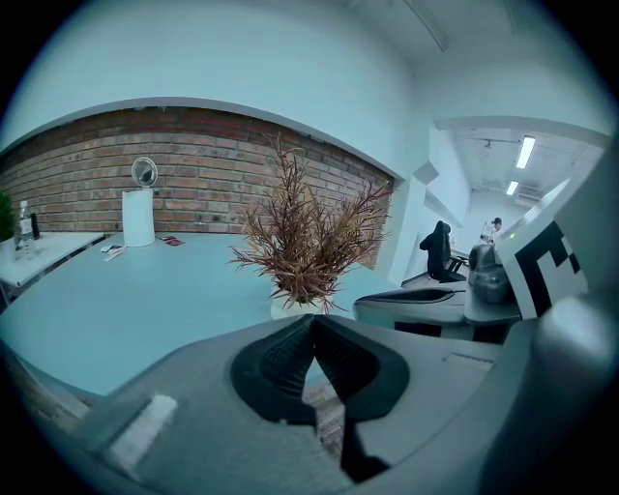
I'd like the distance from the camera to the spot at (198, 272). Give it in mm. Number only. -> 333
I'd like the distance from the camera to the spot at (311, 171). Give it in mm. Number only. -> 868
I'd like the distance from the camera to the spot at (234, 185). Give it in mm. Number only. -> 686
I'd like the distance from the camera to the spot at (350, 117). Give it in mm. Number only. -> 748
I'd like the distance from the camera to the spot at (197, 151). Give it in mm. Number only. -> 542
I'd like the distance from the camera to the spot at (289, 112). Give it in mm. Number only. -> 589
